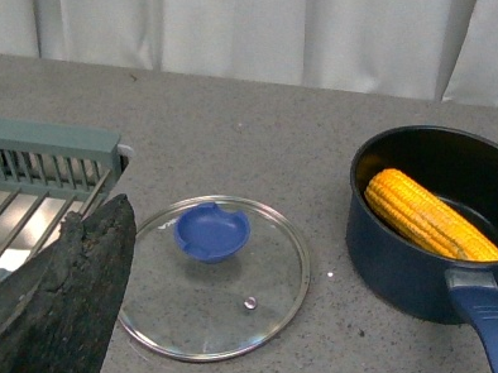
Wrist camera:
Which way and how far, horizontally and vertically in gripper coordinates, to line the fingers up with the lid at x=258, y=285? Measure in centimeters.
Left: 4.0 centimeters; down: 26.7 centimeters.

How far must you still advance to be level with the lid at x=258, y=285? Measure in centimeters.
22.3 centimeters.

